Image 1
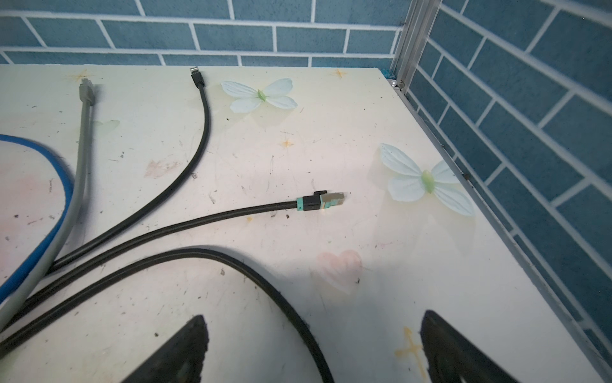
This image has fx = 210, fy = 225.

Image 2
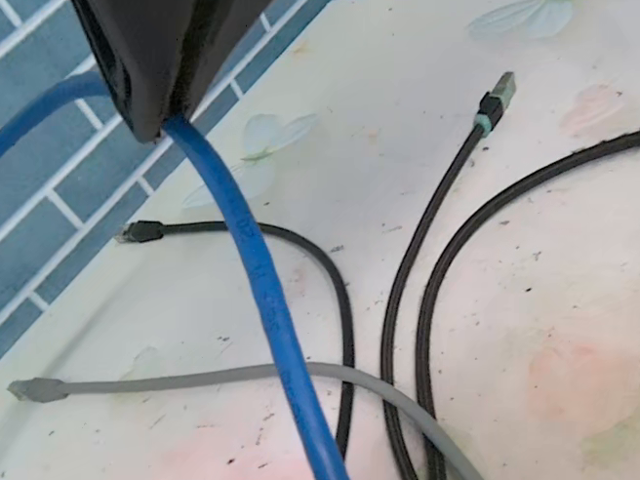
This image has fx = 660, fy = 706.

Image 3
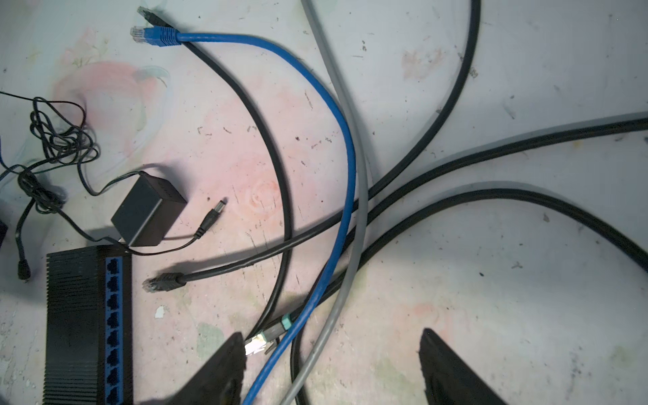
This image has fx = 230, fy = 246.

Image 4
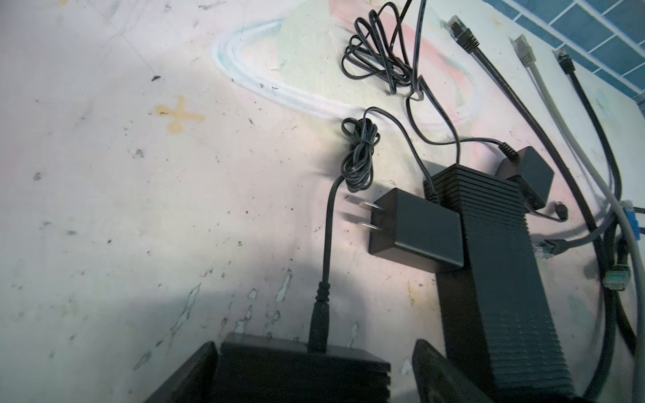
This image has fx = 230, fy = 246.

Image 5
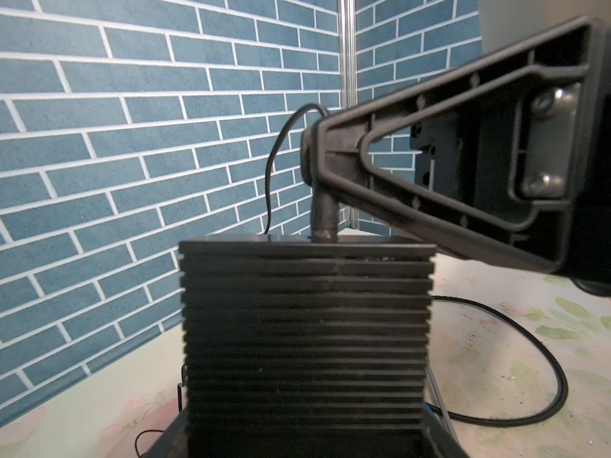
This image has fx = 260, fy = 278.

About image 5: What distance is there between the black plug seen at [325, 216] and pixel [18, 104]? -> 47.6 cm
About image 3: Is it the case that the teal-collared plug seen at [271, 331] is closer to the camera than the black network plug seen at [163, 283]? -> yep
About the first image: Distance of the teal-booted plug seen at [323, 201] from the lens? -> 19.4 cm
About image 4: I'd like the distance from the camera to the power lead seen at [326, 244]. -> 13.2 cm
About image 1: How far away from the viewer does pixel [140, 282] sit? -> 15.3 cm
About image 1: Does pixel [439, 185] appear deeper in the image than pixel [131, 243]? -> yep
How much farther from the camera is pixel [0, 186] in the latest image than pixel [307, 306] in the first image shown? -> 17.7 cm
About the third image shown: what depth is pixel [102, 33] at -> 26.4 cm
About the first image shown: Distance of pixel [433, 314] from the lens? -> 8.1 cm
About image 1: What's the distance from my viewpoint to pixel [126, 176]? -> 20.6 cm
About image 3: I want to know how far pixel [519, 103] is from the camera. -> 14.9 cm
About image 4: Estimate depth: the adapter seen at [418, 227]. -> 12.8 cm
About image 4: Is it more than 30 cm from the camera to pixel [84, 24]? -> nope
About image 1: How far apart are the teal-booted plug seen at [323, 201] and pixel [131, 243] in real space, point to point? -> 15.4 cm
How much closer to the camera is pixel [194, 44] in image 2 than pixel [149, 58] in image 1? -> 20.8 cm
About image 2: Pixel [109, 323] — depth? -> 46.3 cm
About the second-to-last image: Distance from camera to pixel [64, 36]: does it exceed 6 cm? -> yep
